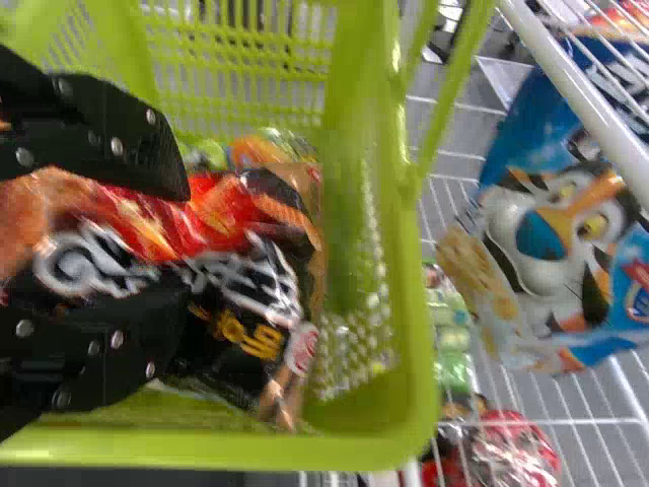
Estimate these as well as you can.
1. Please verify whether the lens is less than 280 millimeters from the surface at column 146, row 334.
Yes
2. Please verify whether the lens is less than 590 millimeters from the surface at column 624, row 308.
Yes
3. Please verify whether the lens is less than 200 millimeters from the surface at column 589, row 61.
No
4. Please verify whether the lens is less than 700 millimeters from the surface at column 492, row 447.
Yes
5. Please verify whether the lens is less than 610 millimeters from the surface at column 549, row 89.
Yes
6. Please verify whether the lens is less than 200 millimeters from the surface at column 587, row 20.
No
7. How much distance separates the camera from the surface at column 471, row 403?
Depth: 591 millimeters.
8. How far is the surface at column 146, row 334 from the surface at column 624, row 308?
The distance is about 333 millimeters.
